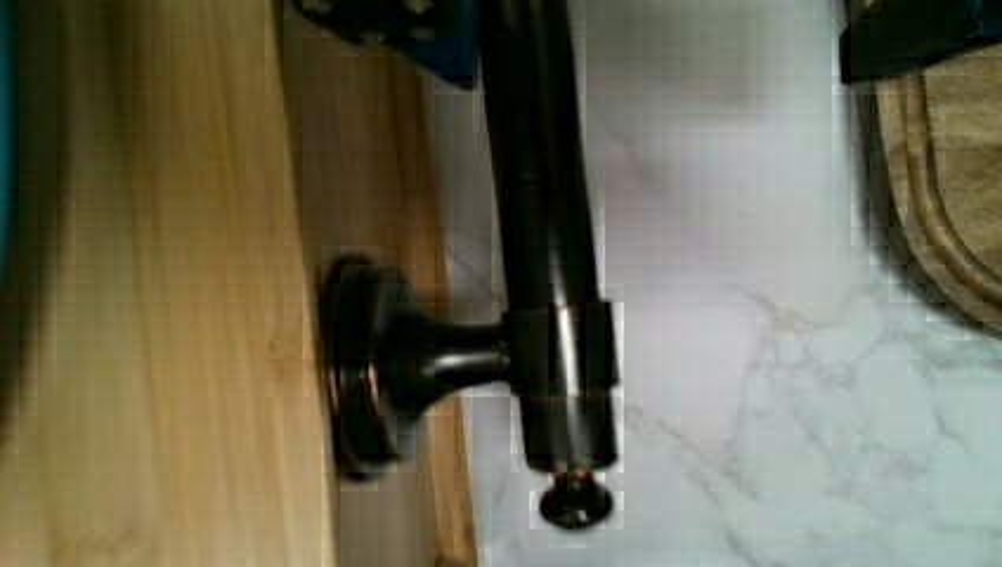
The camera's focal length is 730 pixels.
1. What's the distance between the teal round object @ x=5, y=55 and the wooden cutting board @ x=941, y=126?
23.5 cm
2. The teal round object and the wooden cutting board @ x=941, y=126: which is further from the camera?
the wooden cutting board
